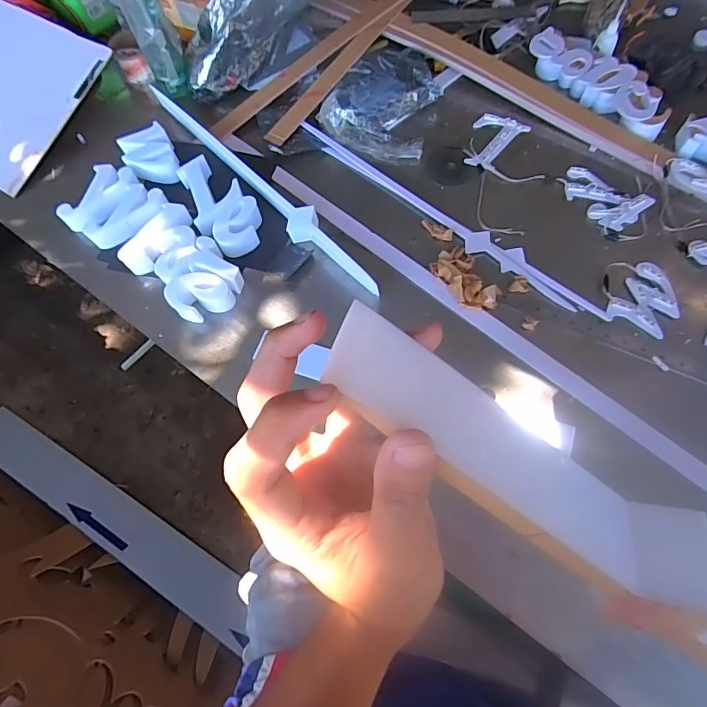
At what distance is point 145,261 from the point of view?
2.297 ft

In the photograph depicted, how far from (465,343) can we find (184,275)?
0.440m

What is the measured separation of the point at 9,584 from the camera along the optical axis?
1.004 meters

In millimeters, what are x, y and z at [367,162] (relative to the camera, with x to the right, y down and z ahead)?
(26, -346, 804)

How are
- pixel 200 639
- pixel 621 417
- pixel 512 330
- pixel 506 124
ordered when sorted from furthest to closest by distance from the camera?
pixel 200 639 → pixel 506 124 → pixel 512 330 → pixel 621 417

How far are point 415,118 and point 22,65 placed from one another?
0.750 meters

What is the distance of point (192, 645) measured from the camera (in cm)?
114.1

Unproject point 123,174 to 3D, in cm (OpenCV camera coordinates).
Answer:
(-40.2, -31.4, 77.7)

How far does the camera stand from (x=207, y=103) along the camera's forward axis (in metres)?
0.896

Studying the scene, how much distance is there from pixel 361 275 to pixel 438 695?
1.719 ft

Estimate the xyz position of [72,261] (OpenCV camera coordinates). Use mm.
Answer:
(-471, -154, 747)

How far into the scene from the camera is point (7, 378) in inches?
59.72

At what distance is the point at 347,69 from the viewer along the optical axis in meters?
0.851

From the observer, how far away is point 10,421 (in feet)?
4.814

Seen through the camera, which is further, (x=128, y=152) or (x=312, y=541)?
(x=128, y=152)

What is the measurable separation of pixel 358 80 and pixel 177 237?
46.3 cm

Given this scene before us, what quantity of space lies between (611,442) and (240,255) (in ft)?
2.008

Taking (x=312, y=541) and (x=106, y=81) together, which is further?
(x=106, y=81)

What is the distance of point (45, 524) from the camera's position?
123.4 centimetres

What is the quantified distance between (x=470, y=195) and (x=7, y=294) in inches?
68.70

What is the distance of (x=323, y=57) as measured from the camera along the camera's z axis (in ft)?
2.905

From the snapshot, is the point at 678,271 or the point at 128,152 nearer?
the point at 678,271

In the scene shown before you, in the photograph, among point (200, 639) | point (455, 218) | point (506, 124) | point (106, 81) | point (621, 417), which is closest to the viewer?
point (621, 417)
